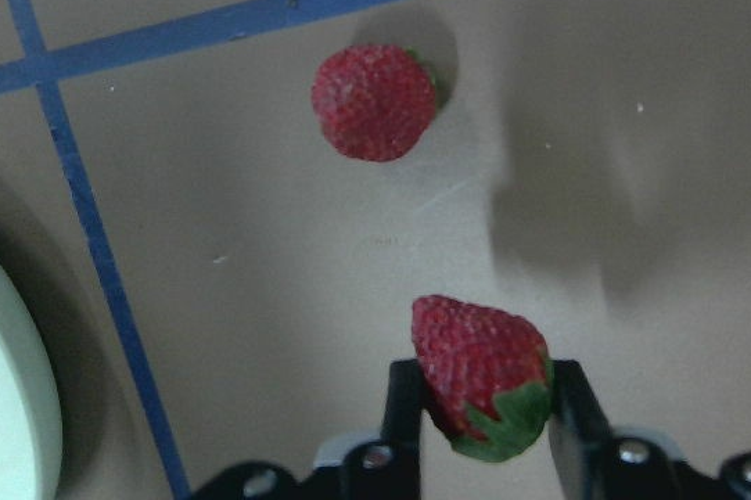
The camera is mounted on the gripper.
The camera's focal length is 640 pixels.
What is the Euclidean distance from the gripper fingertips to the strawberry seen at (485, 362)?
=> 0.025 m
